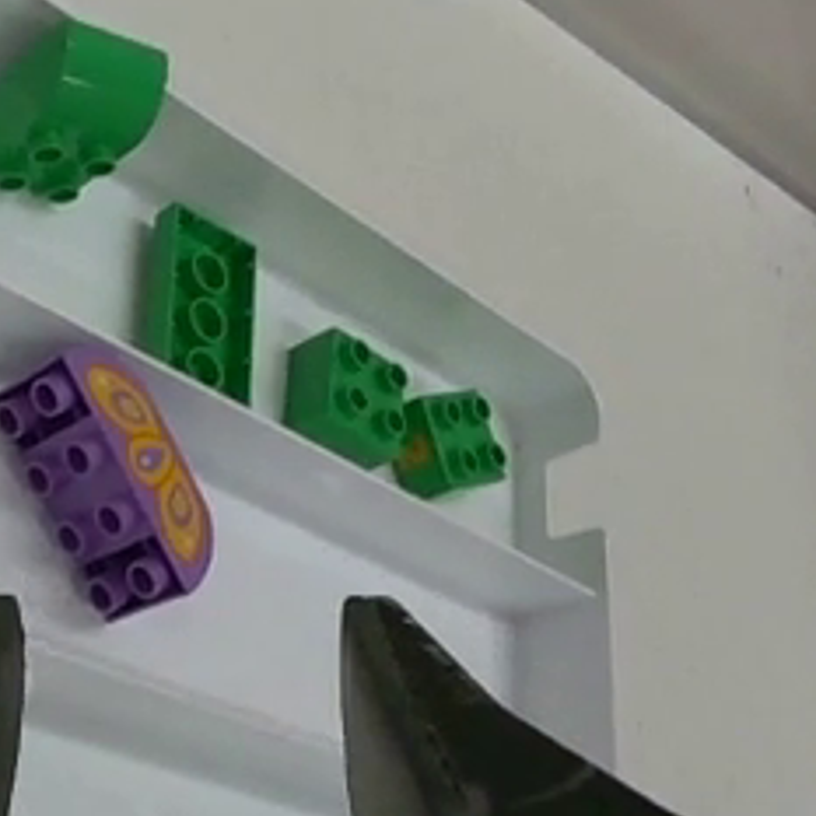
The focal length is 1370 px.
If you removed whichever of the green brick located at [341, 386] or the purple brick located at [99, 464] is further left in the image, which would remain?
the green brick
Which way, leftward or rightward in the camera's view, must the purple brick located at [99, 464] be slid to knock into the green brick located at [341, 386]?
rightward
